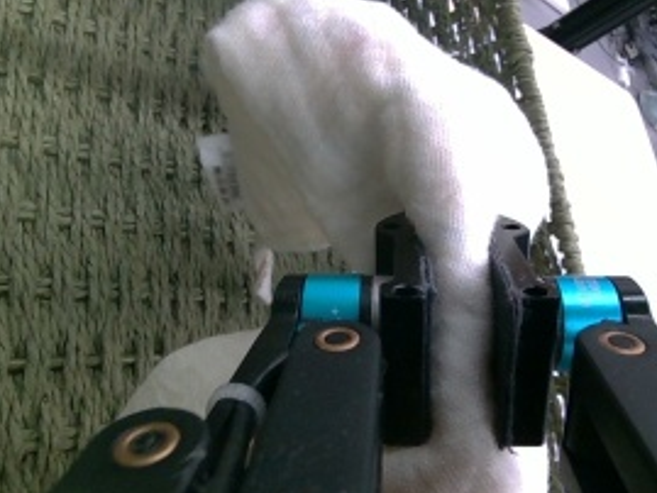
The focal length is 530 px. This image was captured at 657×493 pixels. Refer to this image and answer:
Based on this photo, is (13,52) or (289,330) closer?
(289,330)

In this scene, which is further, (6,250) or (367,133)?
(6,250)

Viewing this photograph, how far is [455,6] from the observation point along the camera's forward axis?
0.224 metres

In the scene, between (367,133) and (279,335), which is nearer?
(279,335)

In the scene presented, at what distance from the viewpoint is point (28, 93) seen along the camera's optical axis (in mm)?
194

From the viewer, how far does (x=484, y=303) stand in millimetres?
87

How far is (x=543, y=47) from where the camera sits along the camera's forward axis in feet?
1.695

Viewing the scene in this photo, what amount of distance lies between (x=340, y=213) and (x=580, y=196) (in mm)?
414

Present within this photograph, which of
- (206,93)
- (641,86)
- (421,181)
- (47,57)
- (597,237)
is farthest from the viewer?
(641,86)

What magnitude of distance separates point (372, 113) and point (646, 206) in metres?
0.585

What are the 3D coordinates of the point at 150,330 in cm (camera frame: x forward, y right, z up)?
(19.4, -6.1, -2.9)

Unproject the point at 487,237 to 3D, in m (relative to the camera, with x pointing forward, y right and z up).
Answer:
(0.091, 0.028, 0.002)

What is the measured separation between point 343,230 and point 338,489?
0.078 metres

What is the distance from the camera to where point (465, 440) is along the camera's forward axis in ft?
0.274

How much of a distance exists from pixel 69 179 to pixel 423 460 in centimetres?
16.1

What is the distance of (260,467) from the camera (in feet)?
0.172

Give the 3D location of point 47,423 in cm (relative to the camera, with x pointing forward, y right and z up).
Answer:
(16.9, -8.2, -5.2)

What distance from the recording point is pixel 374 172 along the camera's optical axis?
0.360ft

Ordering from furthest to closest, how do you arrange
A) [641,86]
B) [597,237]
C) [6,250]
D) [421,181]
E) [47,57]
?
[641,86], [597,237], [47,57], [6,250], [421,181]

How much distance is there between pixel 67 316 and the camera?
0.180 m

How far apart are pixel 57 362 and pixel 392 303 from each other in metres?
0.136

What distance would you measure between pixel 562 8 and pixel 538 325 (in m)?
2.739

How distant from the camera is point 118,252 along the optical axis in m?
0.196
